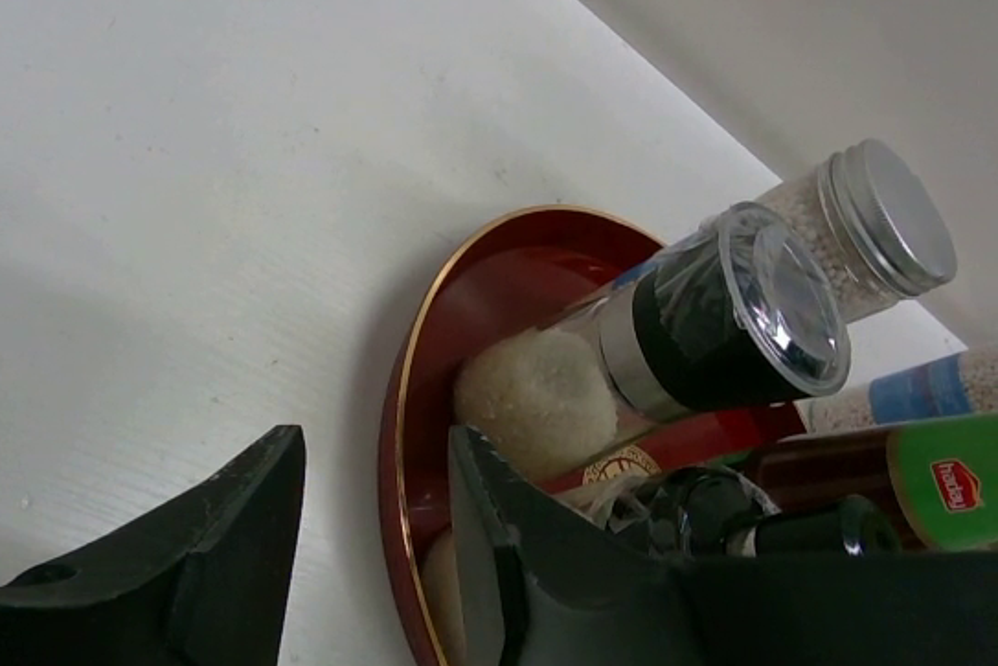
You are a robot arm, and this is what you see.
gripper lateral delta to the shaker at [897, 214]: 17.2 cm to the right.
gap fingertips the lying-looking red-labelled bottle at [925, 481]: 18.0 cm.
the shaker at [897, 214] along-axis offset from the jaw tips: 10.6 cm.
